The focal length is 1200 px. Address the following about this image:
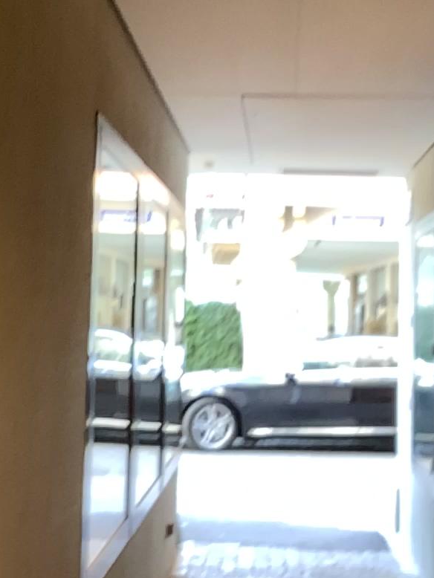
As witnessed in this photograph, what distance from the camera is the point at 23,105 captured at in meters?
2.85

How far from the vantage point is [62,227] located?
344 cm

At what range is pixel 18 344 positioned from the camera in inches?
114

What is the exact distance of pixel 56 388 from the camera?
135 inches

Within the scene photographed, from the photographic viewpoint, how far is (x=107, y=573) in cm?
468

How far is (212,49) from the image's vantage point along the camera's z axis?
16.3 feet

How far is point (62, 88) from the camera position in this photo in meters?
3.36
